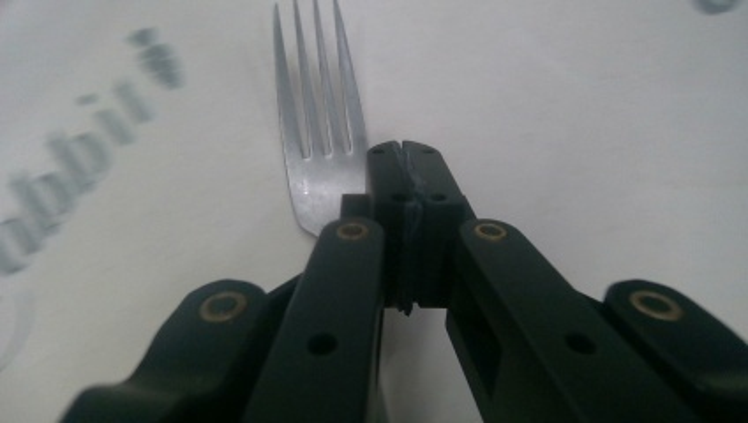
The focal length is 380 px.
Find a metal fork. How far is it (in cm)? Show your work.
Position in the image: (325, 154)
Endpoints: (281, 121), (360, 110)
Size in the image = √((360 - 281)² + (121 - 110)²) = 80 px
Real size ≈ 2.3 cm
Distance = focal length · real size / size in the image = 380 · 2.3 / 80 = 10.9 cm
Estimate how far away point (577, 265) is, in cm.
11.4
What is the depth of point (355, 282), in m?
0.066
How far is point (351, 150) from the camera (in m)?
0.110
